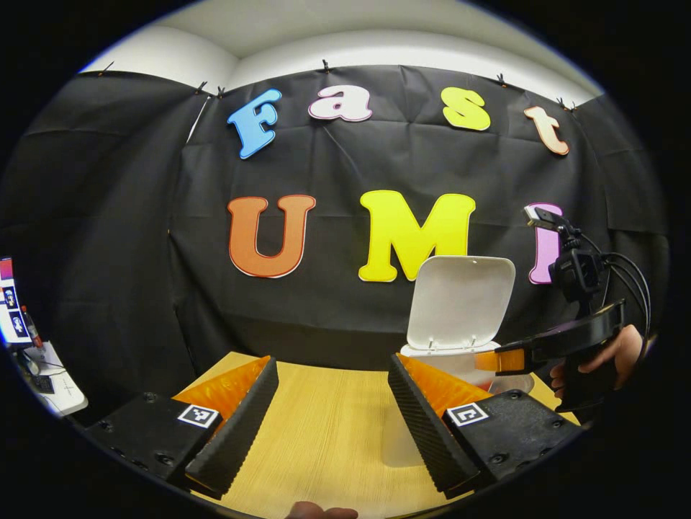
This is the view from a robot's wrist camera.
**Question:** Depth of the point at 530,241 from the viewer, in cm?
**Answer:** 55.6cm

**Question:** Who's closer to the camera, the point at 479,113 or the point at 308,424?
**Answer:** the point at 308,424

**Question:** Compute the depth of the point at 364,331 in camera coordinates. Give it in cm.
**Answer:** 67.1cm

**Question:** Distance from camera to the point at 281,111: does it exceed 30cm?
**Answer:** yes

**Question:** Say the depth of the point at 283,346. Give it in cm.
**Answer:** 69.7cm

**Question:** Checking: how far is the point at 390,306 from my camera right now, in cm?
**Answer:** 66.8cm

